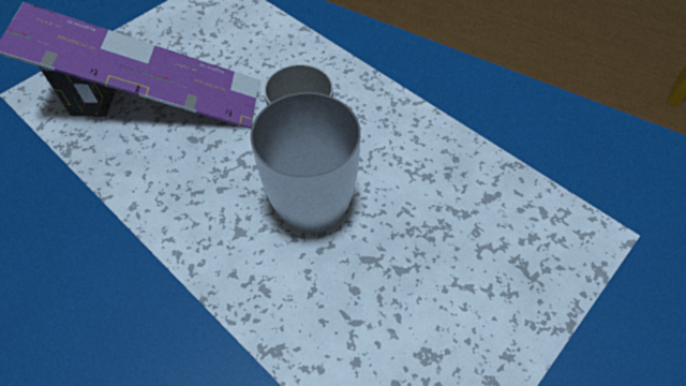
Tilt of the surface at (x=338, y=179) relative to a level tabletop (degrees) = 89
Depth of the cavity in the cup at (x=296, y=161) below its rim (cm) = 10.3
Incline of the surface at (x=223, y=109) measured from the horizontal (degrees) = 24
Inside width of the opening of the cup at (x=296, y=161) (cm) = 8.4
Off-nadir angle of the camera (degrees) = 33
